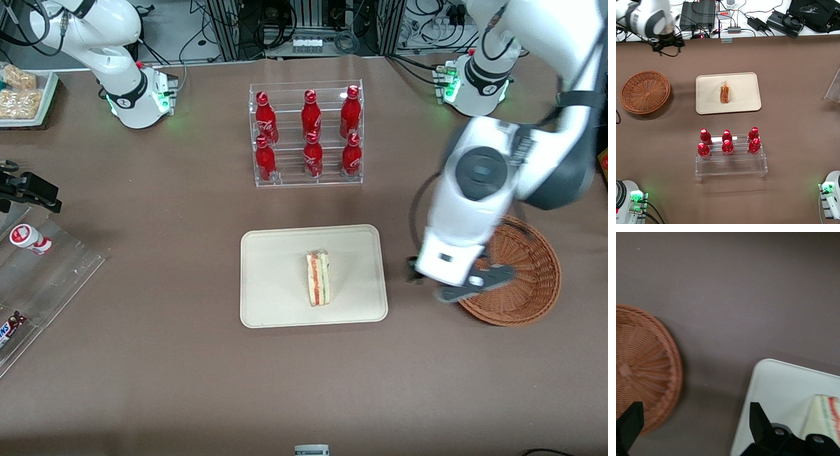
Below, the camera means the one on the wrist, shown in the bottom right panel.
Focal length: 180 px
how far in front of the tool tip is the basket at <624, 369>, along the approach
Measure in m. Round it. 0.25 meters
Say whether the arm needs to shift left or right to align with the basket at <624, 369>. Left
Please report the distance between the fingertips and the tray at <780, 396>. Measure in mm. 303 millimeters
